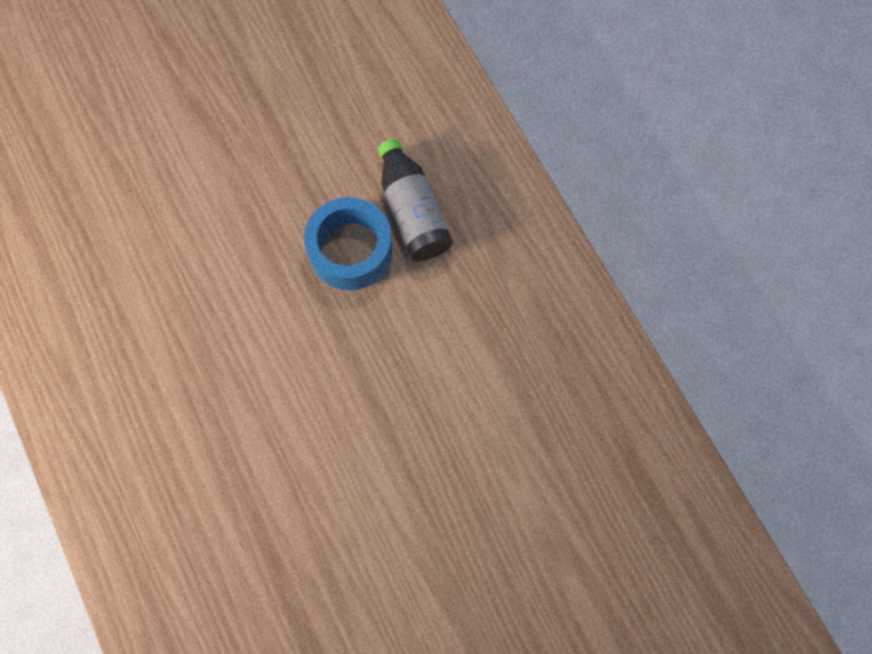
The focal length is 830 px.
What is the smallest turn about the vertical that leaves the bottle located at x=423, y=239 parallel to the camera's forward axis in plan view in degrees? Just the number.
22
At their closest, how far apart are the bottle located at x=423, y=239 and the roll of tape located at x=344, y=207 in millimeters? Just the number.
12
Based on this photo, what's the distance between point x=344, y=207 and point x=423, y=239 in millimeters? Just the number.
109
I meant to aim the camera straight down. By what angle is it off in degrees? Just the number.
16
